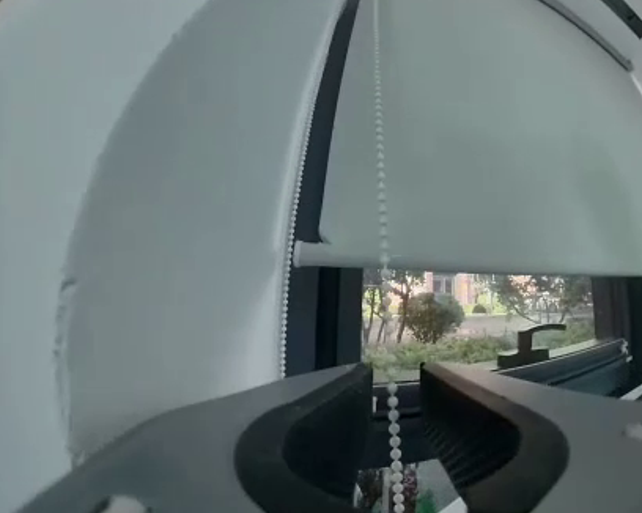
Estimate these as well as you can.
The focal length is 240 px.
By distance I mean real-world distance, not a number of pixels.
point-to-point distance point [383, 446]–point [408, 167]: 351 millimetres
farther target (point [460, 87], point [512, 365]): point [512, 365]
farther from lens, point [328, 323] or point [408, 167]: point [328, 323]
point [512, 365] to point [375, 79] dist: 487 millimetres
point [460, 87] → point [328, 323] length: 369 millimetres
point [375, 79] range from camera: 257 millimetres
